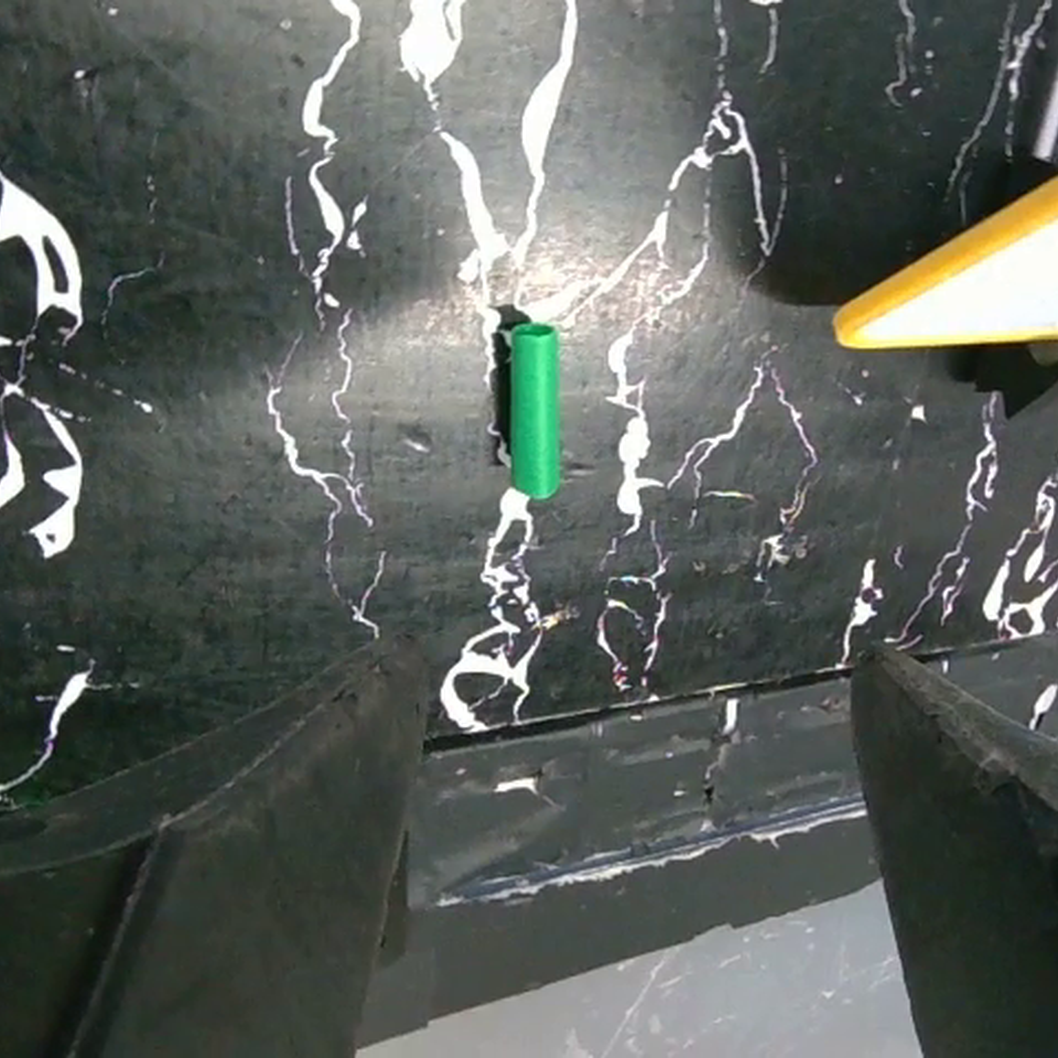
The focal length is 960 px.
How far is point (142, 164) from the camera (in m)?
0.181
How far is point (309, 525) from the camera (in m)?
0.231
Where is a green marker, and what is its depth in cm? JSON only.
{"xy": [532, 340], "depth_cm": 21.9}
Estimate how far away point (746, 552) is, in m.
0.295
